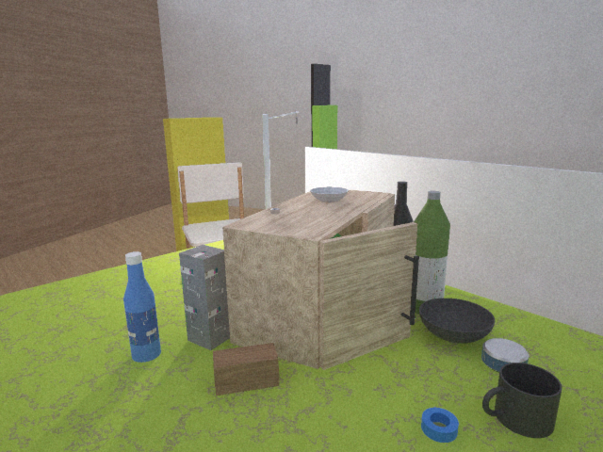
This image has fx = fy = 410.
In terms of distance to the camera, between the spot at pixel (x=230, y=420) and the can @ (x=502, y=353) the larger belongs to the can @ (x=502, y=353).
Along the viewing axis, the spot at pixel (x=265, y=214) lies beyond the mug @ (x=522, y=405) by 0.31 m.
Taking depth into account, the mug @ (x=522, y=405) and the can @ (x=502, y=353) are 0.18 m apart.
